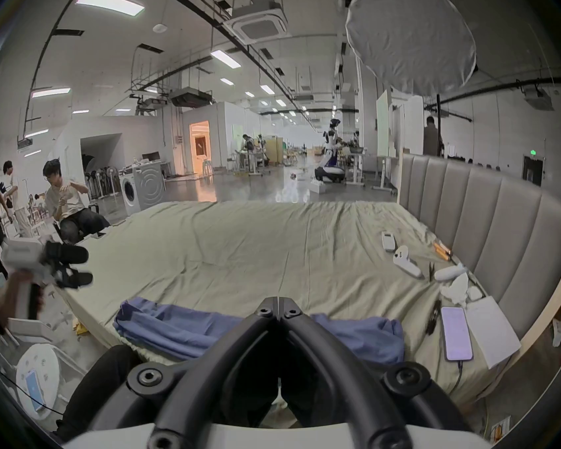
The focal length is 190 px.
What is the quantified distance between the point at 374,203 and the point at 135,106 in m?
9.10

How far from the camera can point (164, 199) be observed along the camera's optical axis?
111.59 inches

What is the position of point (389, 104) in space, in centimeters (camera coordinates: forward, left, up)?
(298.3, -229.7, 250.9)

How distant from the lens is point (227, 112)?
637.4cm

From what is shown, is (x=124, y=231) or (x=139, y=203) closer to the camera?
(x=124, y=231)

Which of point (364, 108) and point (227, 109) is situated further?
point (227, 109)

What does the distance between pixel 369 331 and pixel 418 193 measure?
83.8cm

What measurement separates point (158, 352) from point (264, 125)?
7.89 meters

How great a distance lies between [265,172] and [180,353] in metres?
6.23

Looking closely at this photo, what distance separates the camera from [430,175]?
26.98 inches

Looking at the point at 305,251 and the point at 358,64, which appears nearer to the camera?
the point at 305,251

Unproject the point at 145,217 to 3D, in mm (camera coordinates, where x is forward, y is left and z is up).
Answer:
(1110, 960, 41)

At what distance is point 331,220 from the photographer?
92.5 cm

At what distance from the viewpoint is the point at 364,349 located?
284 millimetres

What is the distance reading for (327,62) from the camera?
17.384 ft

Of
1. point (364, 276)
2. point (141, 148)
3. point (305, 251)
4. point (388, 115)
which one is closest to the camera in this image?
point (364, 276)

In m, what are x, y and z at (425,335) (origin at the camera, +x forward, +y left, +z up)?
(0.290, -0.325, -0.252)

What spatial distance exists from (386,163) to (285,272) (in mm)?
4337

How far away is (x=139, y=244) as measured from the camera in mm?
745

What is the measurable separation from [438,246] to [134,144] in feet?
29.05

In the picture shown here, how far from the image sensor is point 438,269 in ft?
1.57

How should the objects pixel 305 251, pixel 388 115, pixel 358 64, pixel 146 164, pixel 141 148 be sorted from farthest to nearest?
1. pixel 141 148
2. pixel 358 64
3. pixel 388 115
4. pixel 146 164
5. pixel 305 251

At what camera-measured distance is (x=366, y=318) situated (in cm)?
36.8
